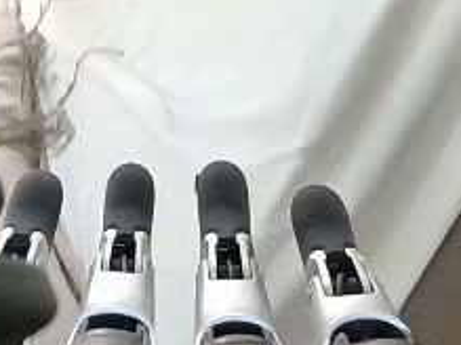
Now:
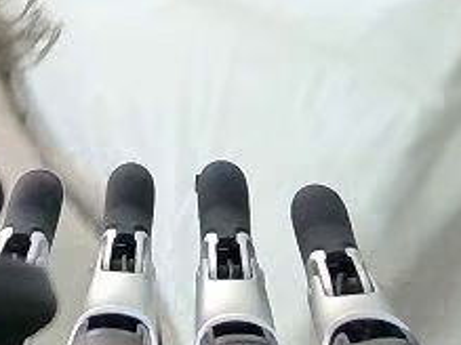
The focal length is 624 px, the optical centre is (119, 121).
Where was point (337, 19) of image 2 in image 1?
hidden
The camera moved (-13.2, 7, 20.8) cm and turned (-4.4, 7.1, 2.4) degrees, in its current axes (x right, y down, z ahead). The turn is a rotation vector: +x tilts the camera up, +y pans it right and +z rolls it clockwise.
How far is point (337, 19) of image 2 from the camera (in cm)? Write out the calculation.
Same point in image 1: hidden, so can't triangulate
Estimated depth: about 46.2 cm
